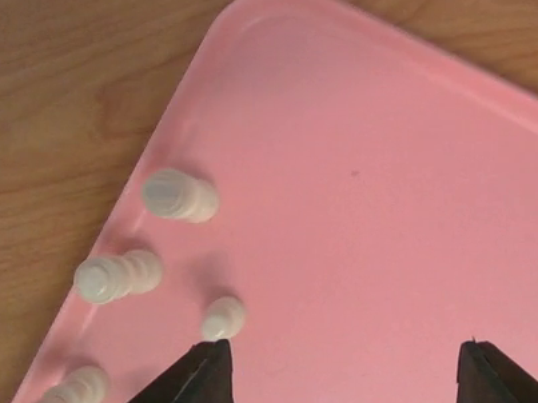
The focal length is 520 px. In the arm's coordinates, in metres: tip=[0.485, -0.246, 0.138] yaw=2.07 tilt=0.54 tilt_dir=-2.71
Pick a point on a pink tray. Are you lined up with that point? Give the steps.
Pink tray: at (415, 210)
Spot straight below the gripper: (335, 302)
Gap right in the image ~ 0.033 m
Gap up in the image ~ 0.038 m
Image right, in the arm's axes = (cos(yaw), sin(yaw)) = (cos(2.07), sin(2.07)) = (-0.479, 0.878)
Image up, in the arm's axes = (-sin(yaw), cos(yaw)) = (-0.878, -0.479)
Move = gap right * image right + gap up * image up = 0.033 * (-0.479, 0.878) + 0.038 * (-0.878, -0.479) = (-0.049, 0.011) m
New position = tip + move = (0.485, -0.246) + (-0.049, 0.011) = (0.436, -0.235) m
Length of the move = sqrt((-0.049)**2 + 0.011**2) = 0.050 m
Lined up (within 0.02 m)? 0.050 >= 0.02, so no
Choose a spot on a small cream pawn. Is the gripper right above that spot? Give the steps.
Small cream pawn: at (224, 314)
Spot straight below the gripper: (335, 302)
Gap right in the image ~ -0.044 m
Gap up in the image ~ -0.003 m
Image right, in the arm's axes = (cos(yaw), sin(yaw)) = (cos(2.07), sin(2.07)) = (-0.479, 0.878)
Image up, in the arm's axes = (-sin(yaw), cos(yaw)) = (-0.878, -0.479)
Move = gap right * image right + gap up * image up = -0.044 * (-0.479, 0.878) + (-0.003) * (-0.878, -0.479) = (0.024, -0.037) m
New position = tip + move = (0.485, -0.246) + (0.024, -0.037) = (0.509, -0.283) m
Length of the move = sqrt(0.024**2 + (-0.037)**2) = 0.044 m
Lined up (within 0.02 m)? 0.044 >= 0.02, so no
